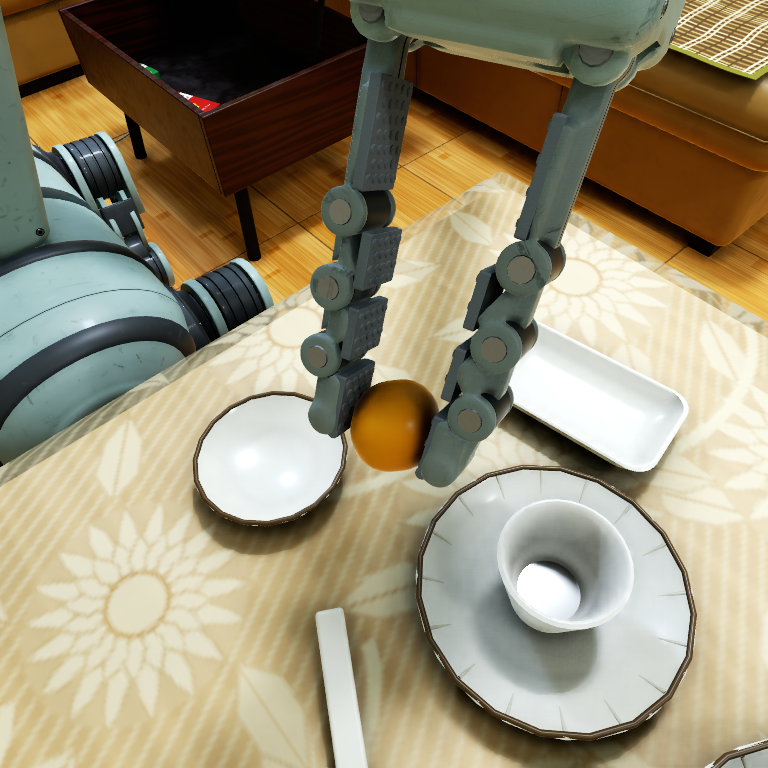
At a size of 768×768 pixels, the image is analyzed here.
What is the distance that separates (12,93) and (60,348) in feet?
0.715

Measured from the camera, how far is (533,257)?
0.163 meters

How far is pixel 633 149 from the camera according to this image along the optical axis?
1458 mm

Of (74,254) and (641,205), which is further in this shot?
(641,205)

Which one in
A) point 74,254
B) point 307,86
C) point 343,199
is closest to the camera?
point 343,199

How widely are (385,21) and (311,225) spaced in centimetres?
151.4

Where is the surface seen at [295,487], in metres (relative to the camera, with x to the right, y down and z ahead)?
(-0.046, 0.054, 0.319)

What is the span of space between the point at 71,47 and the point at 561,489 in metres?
2.430

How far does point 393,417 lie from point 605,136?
5.031 ft

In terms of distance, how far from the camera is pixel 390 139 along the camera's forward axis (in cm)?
18.5

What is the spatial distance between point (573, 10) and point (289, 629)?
10.18 inches

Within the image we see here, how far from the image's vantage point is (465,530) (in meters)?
0.295

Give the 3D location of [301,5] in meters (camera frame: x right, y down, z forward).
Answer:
(-0.205, -0.939, 1.522)

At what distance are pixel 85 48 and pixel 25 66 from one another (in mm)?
708

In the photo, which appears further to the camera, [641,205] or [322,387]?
[641,205]

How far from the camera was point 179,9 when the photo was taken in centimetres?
169.9

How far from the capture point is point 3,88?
0.512m

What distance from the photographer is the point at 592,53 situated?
142 millimetres

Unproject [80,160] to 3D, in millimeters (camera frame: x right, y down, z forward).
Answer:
(-430, -317, 870)

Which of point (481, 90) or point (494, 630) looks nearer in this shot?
point (494, 630)

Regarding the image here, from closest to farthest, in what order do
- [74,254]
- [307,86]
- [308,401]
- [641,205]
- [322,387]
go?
[322,387]
[308,401]
[74,254]
[307,86]
[641,205]

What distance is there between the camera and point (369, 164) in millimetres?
179

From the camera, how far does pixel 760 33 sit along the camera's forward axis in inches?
48.29
